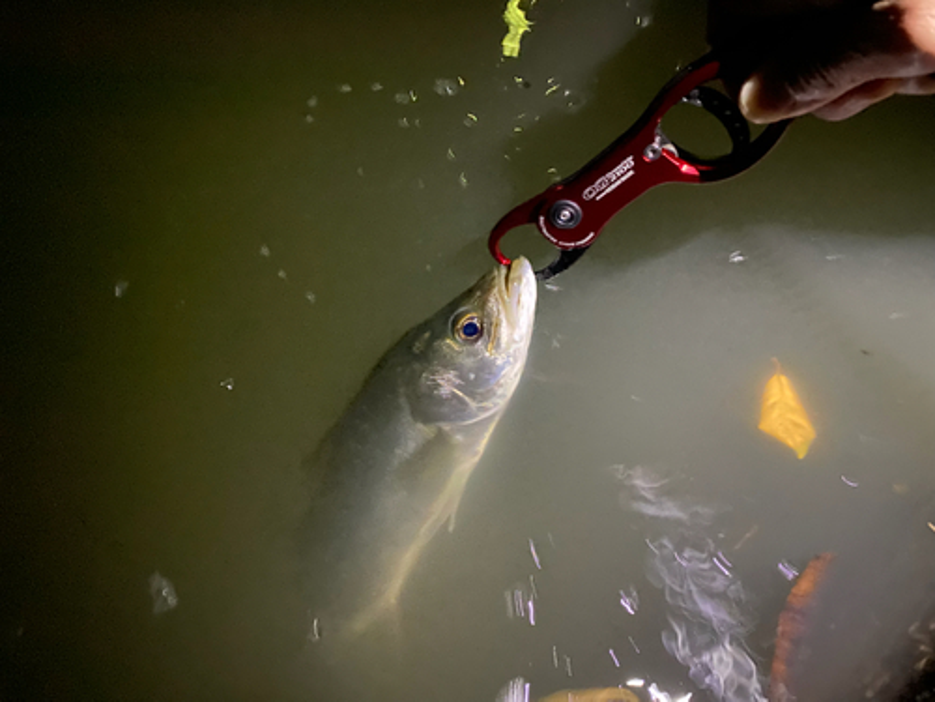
Operator: what depth is point 51,216 at
Robot: 20.6 in
Operator: How far does the camera sit from the silver fish at 412,450?
Robot: 18.3 in
Operator: At what distance from the camera does point 599,555 appear?
Robot: 19.2 in
